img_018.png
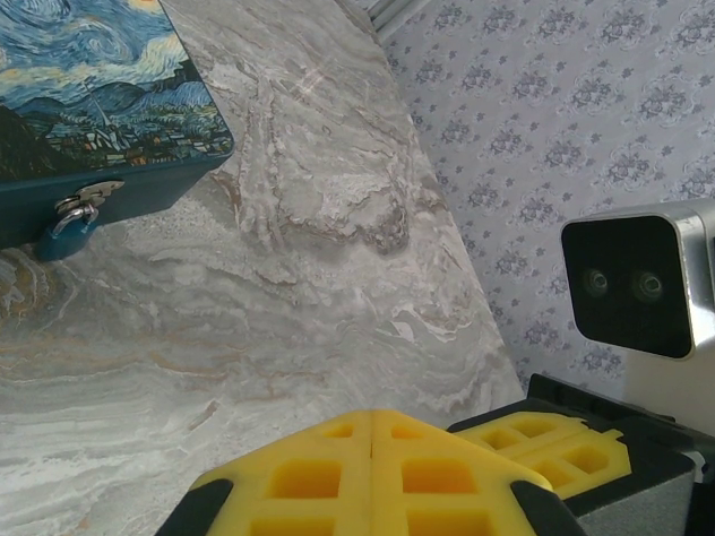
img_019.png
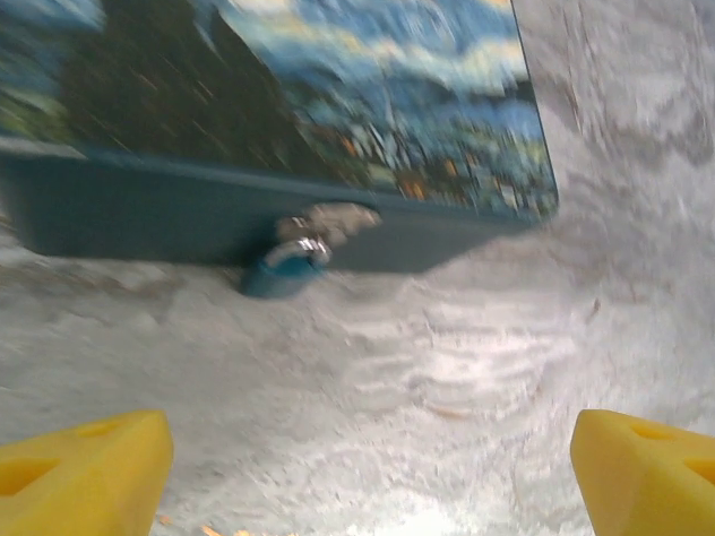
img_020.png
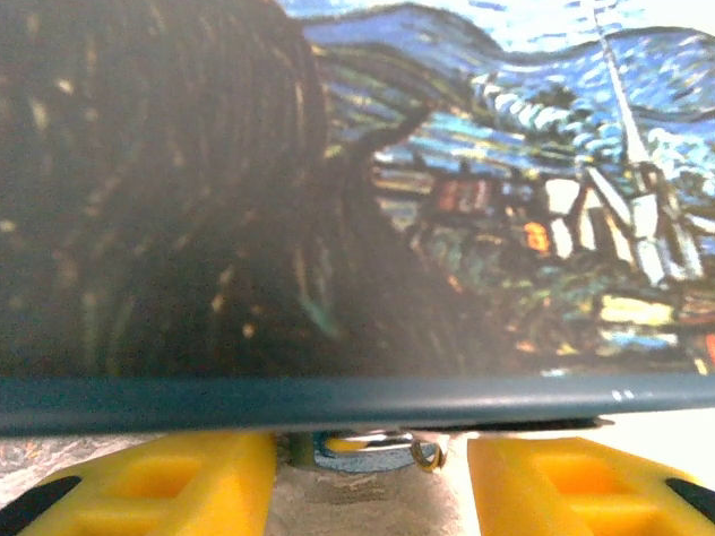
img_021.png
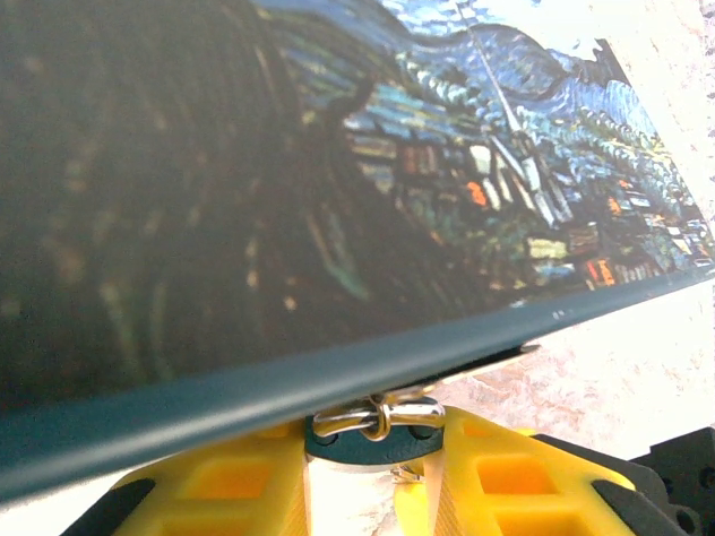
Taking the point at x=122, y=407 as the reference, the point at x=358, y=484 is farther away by 13 centimetres.
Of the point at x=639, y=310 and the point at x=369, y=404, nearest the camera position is the point at x=369, y=404.
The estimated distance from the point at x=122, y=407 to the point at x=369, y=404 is 4 centimetres.
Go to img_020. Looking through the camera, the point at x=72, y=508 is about 6 centimetres away.
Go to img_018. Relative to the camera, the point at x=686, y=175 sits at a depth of 52 centimetres.
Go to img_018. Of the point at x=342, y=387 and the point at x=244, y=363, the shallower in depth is the point at x=244, y=363.
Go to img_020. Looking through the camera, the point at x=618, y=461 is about 7 centimetres away.
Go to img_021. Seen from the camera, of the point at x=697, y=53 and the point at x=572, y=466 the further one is the point at x=697, y=53.
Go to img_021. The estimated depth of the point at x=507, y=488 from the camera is 7 centimetres.
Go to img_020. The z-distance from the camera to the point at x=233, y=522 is 7 centimetres.
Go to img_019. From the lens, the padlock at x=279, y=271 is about 15 centimetres away.
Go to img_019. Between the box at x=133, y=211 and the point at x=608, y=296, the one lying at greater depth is the point at x=608, y=296.
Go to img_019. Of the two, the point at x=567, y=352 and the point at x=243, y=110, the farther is the point at x=567, y=352.
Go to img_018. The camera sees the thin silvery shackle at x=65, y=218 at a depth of 21 centimetres.
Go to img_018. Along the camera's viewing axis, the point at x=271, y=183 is 39 centimetres out.
